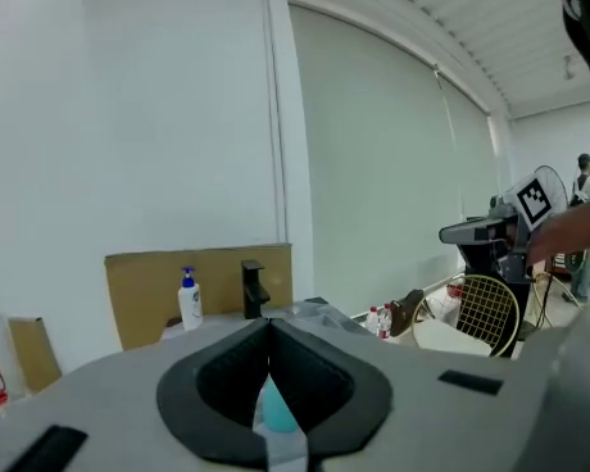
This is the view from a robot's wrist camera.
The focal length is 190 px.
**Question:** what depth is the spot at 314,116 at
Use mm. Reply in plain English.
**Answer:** Measured from the camera, the spot at 314,116 is 909 millimetres away.

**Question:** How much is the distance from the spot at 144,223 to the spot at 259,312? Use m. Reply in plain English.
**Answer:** Measured point to point, the spot at 144,223 and the spot at 259,312 are 0.455 metres apart.

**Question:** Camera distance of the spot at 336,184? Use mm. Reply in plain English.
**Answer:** The range from the camera to the spot at 336,184 is 986 millimetres.

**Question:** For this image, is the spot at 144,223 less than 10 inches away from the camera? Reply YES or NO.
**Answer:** NO

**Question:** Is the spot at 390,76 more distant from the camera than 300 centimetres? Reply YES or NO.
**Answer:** NO

